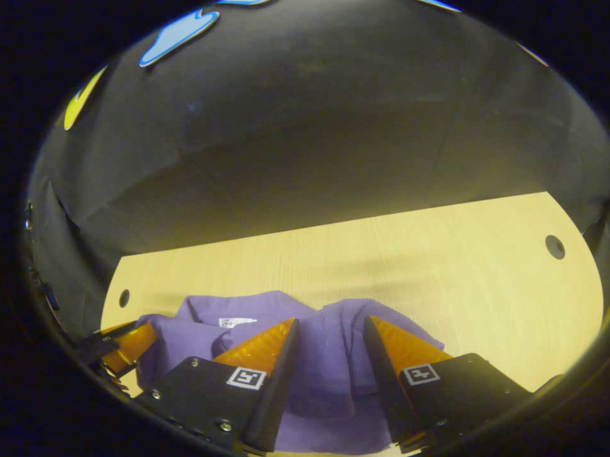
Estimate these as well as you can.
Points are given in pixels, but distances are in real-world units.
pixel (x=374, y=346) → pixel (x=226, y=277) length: 24.0cm
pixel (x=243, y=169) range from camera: 23.3cm
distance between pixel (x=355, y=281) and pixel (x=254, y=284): 13.4cm
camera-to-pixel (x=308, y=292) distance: 23.3cm
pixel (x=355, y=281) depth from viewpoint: 22.9cm
